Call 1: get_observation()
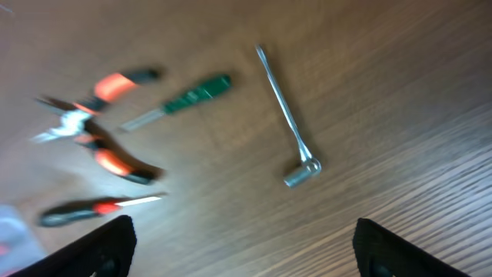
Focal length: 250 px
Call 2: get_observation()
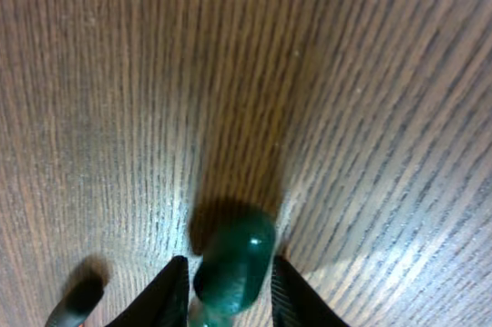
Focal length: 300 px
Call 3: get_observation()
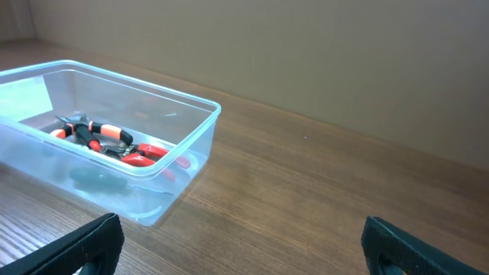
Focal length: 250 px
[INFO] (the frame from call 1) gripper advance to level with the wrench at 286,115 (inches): 6.0
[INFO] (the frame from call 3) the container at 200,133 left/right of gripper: left
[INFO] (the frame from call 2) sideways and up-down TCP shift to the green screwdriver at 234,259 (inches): 0.1 to the right, 0.4 up
